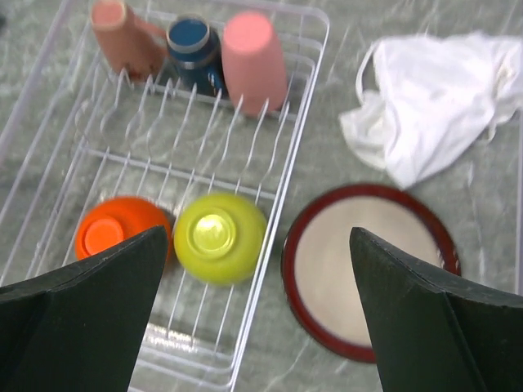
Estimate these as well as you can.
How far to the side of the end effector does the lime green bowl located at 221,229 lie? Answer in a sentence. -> Measured sideways from the fingers, the position of the lime green bowl located at 221,229 is 4.3 centimetres left.
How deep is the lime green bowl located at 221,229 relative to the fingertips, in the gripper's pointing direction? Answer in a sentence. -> In the pointing direction, the distance still to close between the jaws and the lime green bowl located at 221,229 is 10.2 centimetres.
